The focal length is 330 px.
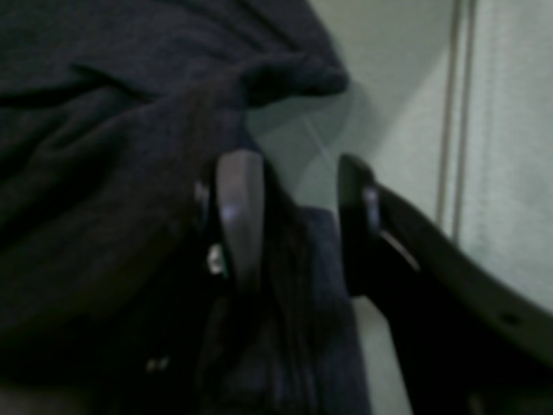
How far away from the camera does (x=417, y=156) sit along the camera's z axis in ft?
0.494

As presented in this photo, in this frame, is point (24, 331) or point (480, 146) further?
point (480, 146)

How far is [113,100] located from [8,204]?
0.232 feet

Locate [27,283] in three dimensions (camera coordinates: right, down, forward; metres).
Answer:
(-0.114, 0.035, 0.161)

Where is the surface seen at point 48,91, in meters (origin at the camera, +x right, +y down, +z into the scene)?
(-0.117, -0.060, 0.178)

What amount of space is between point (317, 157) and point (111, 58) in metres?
0.116

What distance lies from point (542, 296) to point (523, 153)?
6.2cm

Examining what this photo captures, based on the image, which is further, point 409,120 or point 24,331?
point 409,120

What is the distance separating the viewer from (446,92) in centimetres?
15.3

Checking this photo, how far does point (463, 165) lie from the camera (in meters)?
0.145

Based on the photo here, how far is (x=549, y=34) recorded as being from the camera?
147mm

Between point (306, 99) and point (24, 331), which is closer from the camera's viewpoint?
point (24, 331)

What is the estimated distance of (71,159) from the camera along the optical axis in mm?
163

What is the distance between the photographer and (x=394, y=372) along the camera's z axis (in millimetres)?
129

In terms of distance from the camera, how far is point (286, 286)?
13.2 cm

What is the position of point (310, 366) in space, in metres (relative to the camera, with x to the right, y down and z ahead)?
(0.013, 0.060, 0.125)

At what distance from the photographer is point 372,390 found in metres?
0.129

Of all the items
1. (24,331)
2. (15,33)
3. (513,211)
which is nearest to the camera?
(24,331)

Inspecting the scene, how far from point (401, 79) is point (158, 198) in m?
0.128

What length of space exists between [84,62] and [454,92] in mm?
184

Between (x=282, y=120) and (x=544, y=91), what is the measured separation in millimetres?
121

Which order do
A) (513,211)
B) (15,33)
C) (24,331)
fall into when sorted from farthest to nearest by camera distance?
(15,33)
(513,211)
(24,331)

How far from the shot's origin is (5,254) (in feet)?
0.548
